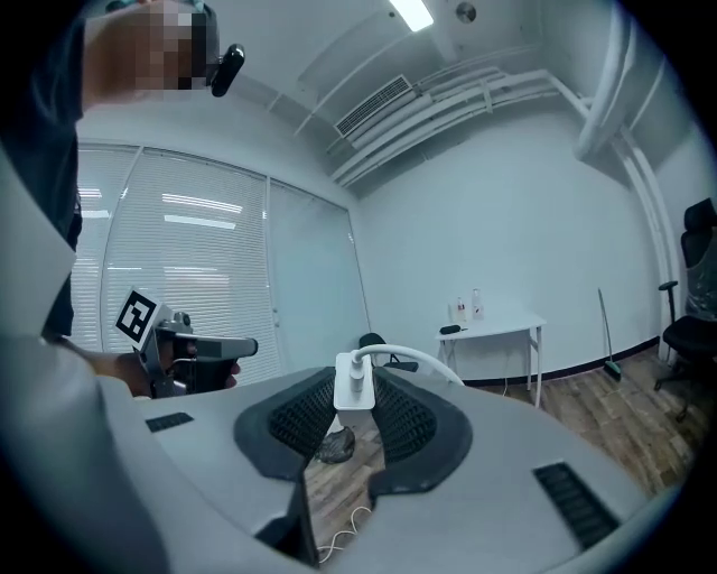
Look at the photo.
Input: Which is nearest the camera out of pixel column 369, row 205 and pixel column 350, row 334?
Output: Pixel column 350, row 334
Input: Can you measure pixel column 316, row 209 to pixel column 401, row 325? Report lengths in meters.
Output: 1.65 m
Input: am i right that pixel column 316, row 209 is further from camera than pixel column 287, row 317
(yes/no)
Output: Yes
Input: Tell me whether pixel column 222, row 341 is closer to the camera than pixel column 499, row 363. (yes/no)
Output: Yes
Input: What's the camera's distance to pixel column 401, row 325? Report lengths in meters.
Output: 1.95 m
